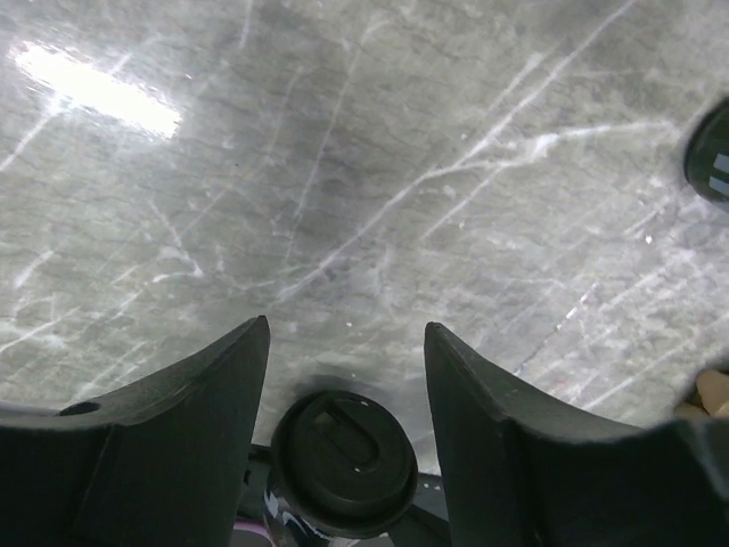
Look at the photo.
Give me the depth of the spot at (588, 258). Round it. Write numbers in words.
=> twenty-nine centimetres
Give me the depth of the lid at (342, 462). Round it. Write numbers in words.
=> twenty-five centimetres
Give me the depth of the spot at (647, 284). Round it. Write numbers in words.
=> thirty-two centimetres
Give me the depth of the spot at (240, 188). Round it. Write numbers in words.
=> twenty-one centimetres
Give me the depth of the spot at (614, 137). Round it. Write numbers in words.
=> twenty-five centimetres
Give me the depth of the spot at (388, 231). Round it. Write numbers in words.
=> twenty-five centimetres
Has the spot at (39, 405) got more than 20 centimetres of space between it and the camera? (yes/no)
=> yes
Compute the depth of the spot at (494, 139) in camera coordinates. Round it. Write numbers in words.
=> twenty-three centimetres
